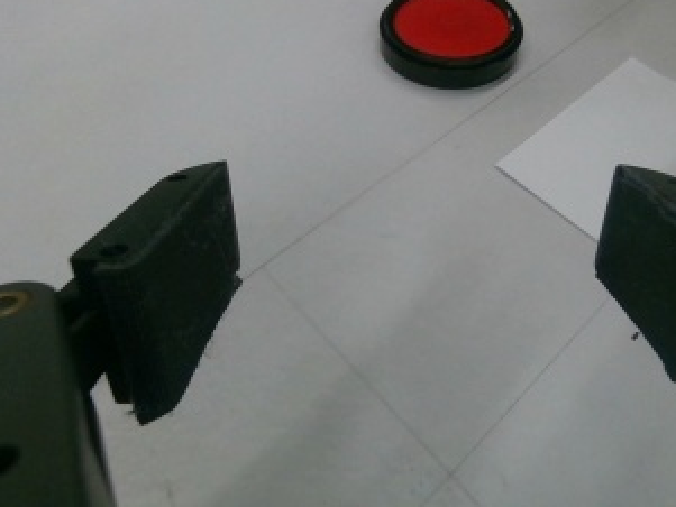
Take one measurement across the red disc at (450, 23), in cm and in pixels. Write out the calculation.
Real span ≈ 5.5 cm
Endpoints: (394, 23), (508, 23)
Span in the image = 508 - 394 = 114 px
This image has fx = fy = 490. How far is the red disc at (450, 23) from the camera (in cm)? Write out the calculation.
Depth = focal length * real span / span in the image = 490 * 5.5 / 114 = 23.6 cm
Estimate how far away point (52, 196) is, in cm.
18.7
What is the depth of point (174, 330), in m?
0.08
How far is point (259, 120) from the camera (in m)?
0.21
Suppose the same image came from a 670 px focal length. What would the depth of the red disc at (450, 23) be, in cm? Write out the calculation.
Depth = focal length * real span / span in the image = 670 * 5.5 / 114 = 32.3 cm
